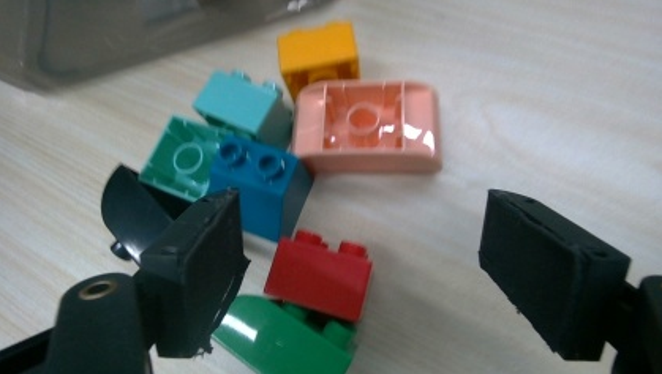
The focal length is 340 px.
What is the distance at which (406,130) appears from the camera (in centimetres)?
13.4

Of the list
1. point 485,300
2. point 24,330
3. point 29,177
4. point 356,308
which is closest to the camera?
point 356,308

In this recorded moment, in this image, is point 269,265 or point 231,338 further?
point 269,265

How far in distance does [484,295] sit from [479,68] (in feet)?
0.334

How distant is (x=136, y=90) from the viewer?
183mm

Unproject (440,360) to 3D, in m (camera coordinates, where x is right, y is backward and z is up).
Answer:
(0.040, -0.125, -0.064)

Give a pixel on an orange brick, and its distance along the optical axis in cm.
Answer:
(318,51), 13.7 cm

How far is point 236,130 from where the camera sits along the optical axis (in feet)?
0.444

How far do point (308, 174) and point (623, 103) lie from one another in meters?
0.137

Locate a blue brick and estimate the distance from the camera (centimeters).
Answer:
(261, 182), 12.5 centimeters

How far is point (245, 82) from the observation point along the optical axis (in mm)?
136

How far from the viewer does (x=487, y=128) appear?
150 millimetres

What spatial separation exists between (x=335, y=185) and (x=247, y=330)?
0.229 ft

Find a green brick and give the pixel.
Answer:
(282, 341)

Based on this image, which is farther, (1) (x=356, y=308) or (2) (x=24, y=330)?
(2) (x=24, y=330)

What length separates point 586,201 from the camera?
13.5cm

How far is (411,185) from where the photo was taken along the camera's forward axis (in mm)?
147

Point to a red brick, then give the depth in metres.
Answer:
[316, 276], 0.110 metres

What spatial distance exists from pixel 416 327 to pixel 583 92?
0.409 feet

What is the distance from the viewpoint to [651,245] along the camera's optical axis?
12.7cm

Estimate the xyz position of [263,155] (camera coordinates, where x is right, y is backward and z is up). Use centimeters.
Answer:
(-2.4, -12.3, 1.1)
